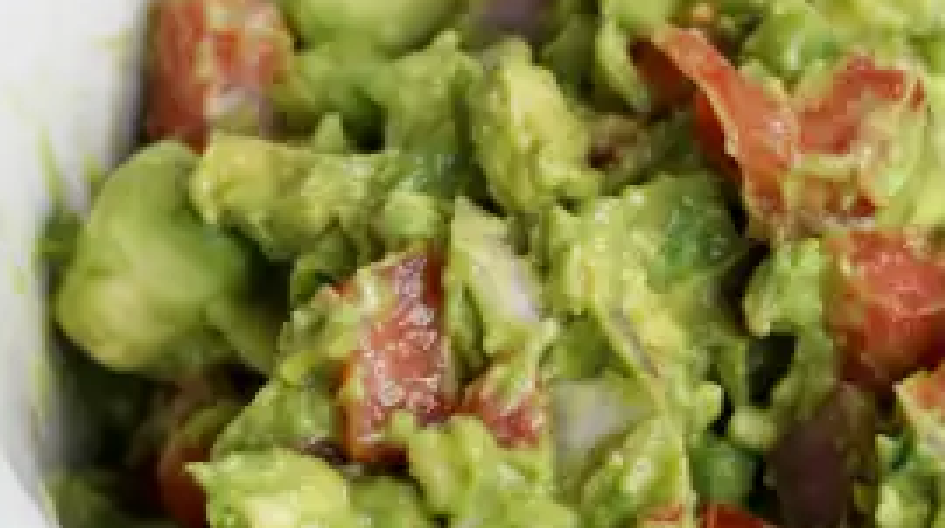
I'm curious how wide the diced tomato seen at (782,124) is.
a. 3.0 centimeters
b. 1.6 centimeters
b.

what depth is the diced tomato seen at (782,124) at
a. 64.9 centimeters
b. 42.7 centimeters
b.

